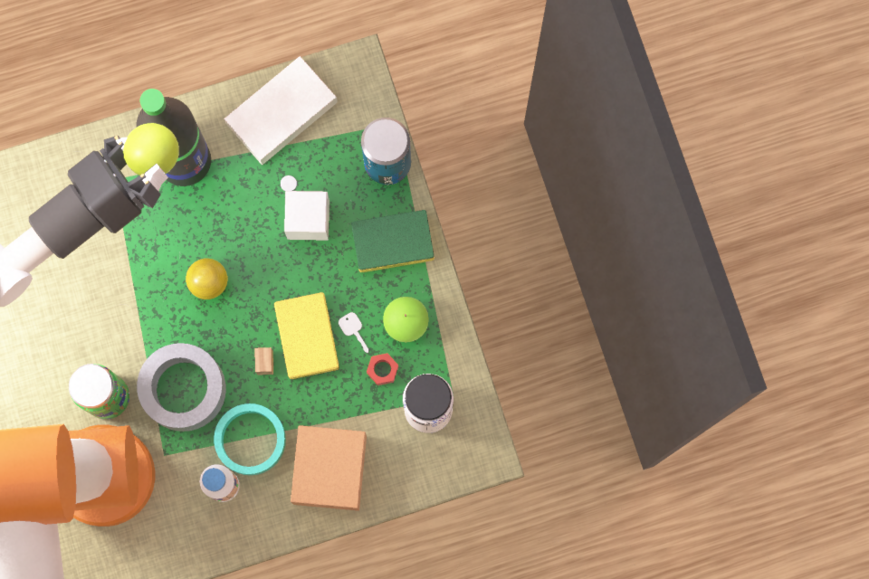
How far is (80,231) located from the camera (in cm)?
218.7

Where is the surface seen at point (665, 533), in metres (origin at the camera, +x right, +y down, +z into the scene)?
(0.417, 0.440, 3.280)

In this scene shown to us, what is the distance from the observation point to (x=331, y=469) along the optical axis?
2.422 meters

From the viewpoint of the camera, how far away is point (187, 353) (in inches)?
97.04

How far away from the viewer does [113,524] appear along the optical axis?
8.021ft

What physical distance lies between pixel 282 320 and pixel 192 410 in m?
0.174

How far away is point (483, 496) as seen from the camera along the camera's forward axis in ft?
10.797

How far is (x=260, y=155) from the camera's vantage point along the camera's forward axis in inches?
99.74

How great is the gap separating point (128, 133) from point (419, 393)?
1.921 feet

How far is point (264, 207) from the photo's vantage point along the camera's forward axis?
100.40 inches

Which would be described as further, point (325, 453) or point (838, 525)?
point (838, 525)

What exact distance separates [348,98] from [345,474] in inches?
21.31

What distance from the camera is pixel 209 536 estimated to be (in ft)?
8.100

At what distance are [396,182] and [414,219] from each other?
6.3 cm

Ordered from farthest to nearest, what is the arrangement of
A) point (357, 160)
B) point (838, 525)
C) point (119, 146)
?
point (838, 525) → point (357, 160) → point (119, 146)

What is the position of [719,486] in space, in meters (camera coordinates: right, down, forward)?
(0.516, 0.357, 3.295)

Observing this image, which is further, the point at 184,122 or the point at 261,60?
the point at 261,60

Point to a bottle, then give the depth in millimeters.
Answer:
(185, 132), 2362 millimeters
